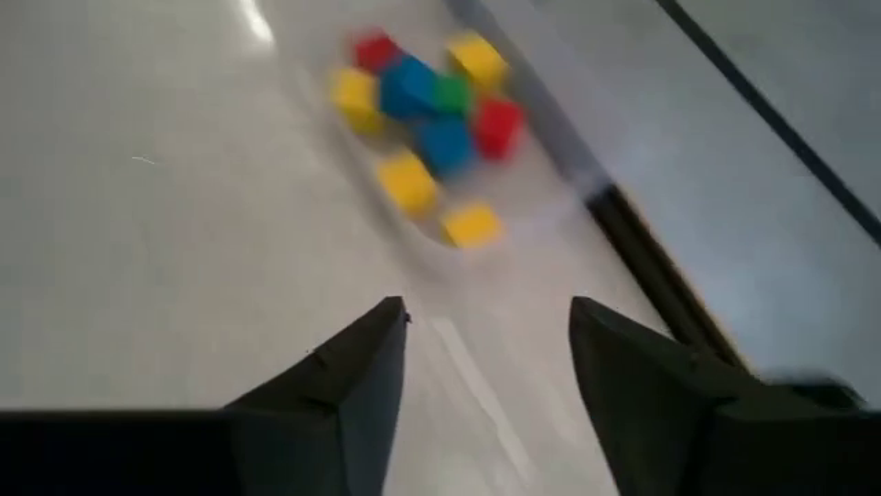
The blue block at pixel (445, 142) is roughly 4 centimetres across.
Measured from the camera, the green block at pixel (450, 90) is 31 centimetres away.
